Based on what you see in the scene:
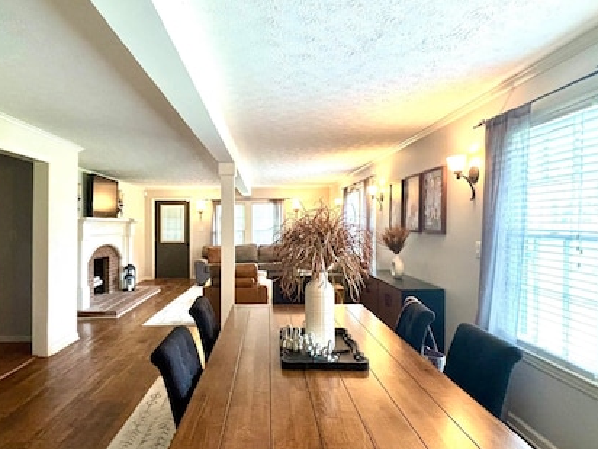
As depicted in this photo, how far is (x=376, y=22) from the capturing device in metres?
2.13

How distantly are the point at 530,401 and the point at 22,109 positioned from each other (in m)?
4.42

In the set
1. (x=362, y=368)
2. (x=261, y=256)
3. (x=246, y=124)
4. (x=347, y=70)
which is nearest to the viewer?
(x=362, y=368)

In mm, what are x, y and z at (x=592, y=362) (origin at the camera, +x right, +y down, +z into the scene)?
(1599, 762, 2434)

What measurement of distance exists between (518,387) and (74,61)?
3568mm

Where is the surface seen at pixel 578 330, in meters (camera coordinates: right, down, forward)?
(1.59, 0.61, 2.54)

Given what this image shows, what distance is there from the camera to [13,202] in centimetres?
479

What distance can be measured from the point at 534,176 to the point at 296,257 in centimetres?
186

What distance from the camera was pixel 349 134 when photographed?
4755 millimetres

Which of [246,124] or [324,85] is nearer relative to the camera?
[324,85]

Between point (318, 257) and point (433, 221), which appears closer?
point (318, 257)

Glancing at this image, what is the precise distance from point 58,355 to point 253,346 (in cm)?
333

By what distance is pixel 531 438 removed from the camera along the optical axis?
280 centimetres

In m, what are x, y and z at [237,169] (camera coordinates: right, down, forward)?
(-0.89, -0.77, 5.70)

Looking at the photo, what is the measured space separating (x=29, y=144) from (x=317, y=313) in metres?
3.57

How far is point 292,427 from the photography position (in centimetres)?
131

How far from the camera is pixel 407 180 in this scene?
17.3 ft

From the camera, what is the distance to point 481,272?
3200 mm

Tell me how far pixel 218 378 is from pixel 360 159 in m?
5.37

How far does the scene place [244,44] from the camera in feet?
7.56

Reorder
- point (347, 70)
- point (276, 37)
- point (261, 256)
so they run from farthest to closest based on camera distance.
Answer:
point (261, 256)
point (347, 70)
point (276, 37)

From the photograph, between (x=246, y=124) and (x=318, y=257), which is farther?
(x=246, y=124)

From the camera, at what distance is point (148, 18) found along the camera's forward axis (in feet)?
5.40
